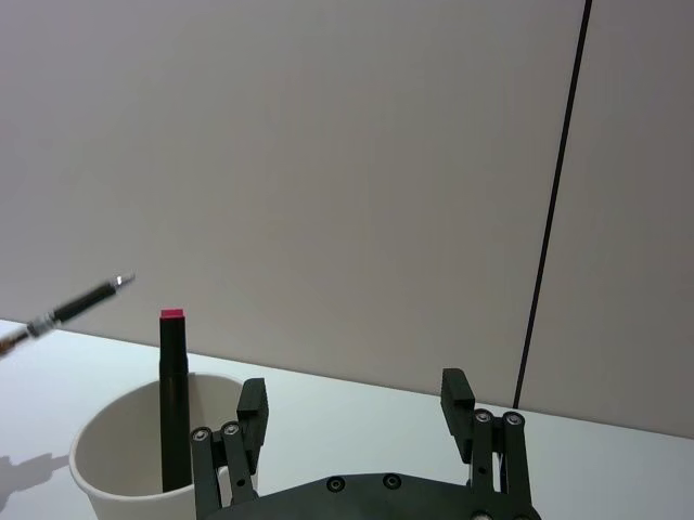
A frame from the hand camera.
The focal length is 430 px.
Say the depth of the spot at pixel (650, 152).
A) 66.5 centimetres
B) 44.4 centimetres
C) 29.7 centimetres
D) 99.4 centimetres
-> C
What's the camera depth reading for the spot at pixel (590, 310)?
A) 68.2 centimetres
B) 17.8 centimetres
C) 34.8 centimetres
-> C
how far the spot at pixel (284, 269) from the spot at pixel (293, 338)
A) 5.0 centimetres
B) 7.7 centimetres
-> B
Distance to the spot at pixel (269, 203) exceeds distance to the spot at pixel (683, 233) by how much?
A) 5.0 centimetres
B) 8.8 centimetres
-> B
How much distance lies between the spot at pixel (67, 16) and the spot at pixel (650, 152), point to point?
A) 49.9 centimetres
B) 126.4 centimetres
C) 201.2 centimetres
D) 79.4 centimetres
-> A
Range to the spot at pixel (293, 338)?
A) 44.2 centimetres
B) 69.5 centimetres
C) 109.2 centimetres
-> A
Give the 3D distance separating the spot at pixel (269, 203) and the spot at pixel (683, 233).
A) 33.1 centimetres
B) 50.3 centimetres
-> A
